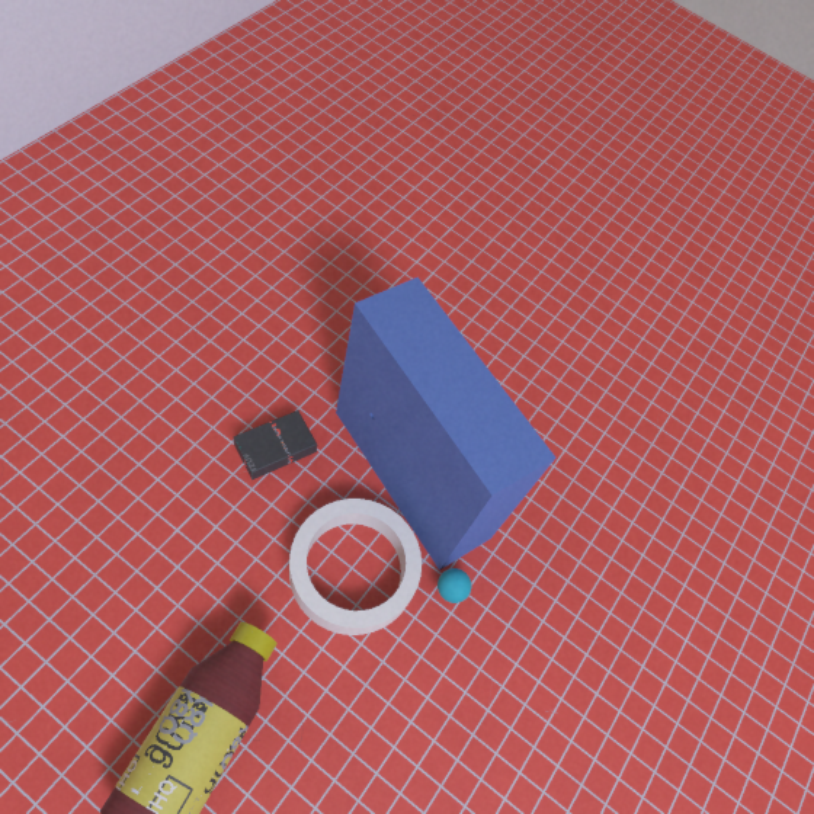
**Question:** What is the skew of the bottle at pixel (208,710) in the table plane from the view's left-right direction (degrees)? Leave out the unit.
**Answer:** 63

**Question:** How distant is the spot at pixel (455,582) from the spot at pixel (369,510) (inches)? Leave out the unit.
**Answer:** 3

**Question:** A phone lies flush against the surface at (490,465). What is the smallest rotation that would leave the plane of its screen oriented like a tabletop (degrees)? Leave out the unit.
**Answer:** 0

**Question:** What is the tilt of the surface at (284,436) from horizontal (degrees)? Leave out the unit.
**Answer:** 0

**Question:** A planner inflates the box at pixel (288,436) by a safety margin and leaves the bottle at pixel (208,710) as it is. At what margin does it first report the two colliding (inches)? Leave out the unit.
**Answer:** 5

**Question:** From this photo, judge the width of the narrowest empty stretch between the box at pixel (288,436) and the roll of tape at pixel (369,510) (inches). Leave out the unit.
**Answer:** 2

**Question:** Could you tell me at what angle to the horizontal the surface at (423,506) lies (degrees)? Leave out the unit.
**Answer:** 90

